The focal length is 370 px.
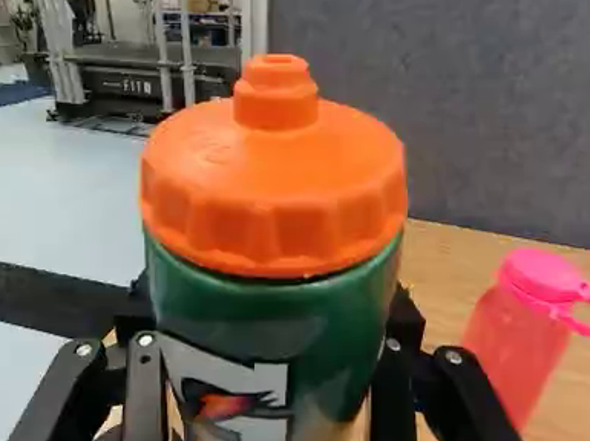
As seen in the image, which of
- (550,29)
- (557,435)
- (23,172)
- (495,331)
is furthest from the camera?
(23,172)

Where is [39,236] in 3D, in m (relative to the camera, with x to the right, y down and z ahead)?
(-1.270, 0.081, 1.726)

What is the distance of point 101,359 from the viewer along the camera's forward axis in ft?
0.40

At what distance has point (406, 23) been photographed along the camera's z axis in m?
0.55

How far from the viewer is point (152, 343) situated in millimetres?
122

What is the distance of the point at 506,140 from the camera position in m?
0.59

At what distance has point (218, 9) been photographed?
185.93 inches

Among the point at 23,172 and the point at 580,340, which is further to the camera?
the point at 23,172

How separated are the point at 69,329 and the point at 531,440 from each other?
139.2 centimetres

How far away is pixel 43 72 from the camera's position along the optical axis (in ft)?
9.15

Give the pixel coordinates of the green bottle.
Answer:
[331, 337]

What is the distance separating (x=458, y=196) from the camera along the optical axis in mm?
660

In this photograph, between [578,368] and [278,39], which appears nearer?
[578,368]

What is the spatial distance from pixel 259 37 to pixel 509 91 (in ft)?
1.32

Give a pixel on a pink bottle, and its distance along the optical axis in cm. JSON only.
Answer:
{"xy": [514, 337], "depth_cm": 30.0}

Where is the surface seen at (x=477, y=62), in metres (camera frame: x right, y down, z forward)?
(0.274, -0.240, 0.550)

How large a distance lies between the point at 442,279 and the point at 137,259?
1.43 m

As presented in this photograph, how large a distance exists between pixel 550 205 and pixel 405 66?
33.3 centimetres

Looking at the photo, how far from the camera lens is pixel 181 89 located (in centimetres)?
259.7
